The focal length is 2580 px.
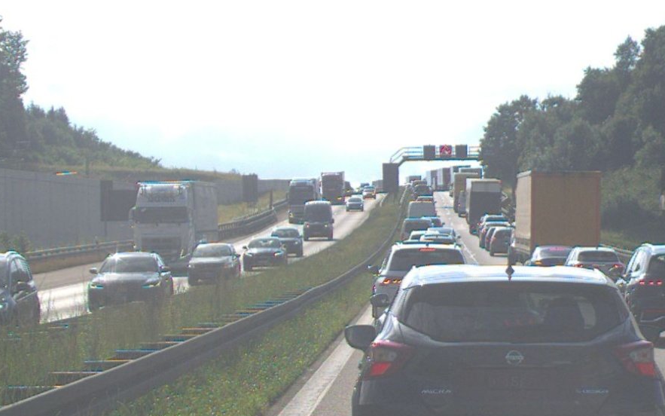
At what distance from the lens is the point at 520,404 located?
13.4 meters

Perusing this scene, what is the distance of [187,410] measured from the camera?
734 inches

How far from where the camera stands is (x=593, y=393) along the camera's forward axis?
13366 mm

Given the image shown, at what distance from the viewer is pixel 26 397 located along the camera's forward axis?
13.6m

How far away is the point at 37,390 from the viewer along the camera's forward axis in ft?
49.5

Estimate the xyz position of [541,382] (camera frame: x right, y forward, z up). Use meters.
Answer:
(1.10, 13.52, -0.91)

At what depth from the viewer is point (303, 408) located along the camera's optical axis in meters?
25.4

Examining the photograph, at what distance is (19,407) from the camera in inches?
540

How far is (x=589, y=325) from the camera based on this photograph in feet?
43.9

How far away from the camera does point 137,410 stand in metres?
17.9
